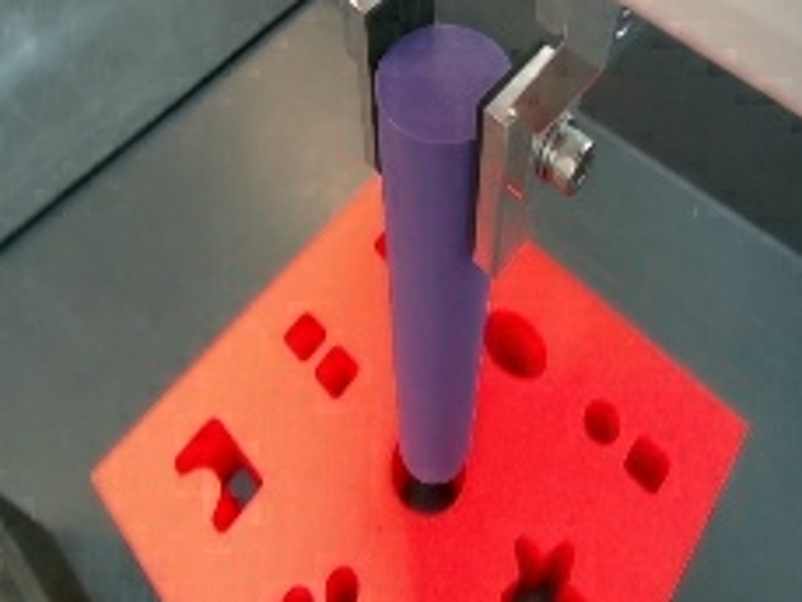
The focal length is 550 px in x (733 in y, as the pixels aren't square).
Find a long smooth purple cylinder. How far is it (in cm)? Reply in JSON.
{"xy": [432, 85], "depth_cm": 12.1}
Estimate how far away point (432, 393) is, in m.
0.176
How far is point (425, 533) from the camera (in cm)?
24.6
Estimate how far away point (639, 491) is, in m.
0.252
